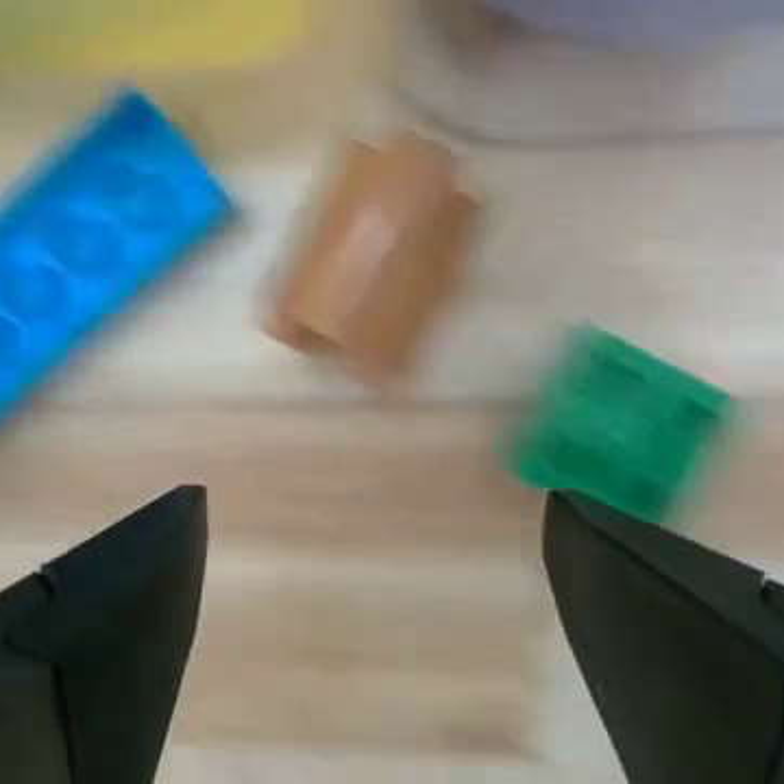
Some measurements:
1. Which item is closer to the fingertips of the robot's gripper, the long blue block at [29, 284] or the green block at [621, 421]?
green block
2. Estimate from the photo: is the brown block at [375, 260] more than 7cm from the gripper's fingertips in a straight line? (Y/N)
N
